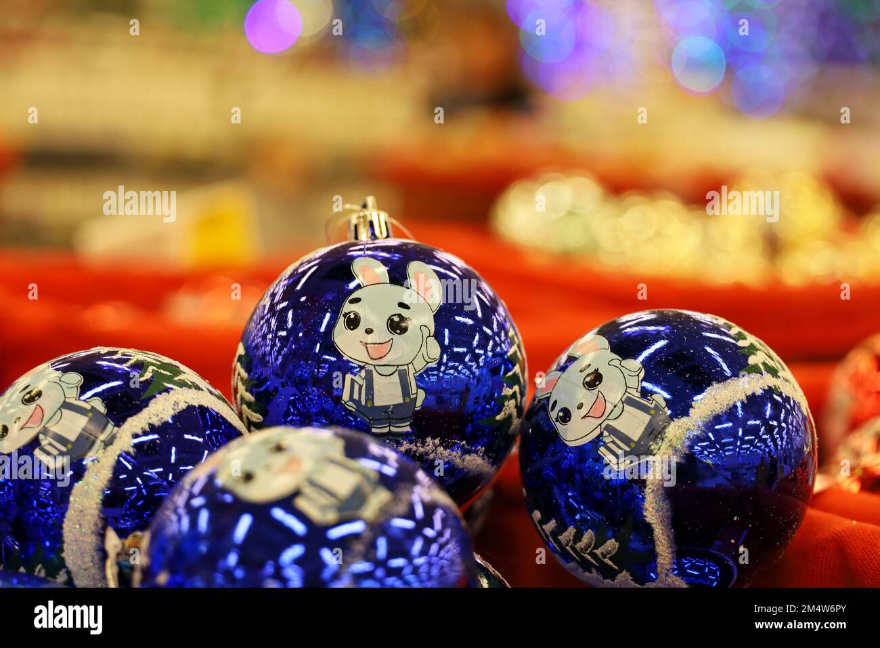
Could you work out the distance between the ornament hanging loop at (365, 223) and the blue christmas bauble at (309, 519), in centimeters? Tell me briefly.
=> I'd say 14.4 cm.
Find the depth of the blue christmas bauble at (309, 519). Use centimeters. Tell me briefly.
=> Roughly 34.2 cm.
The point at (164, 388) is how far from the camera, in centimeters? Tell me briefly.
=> Roughly 40.7 cm.
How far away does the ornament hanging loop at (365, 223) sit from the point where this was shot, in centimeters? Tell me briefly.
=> The depth is 46.5 cm.
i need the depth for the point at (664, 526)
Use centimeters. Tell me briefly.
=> 40.5 cm, roughly.
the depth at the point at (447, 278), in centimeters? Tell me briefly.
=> 43.3 cm from the camera.
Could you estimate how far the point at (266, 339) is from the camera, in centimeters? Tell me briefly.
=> It's about 42.7 cm away.
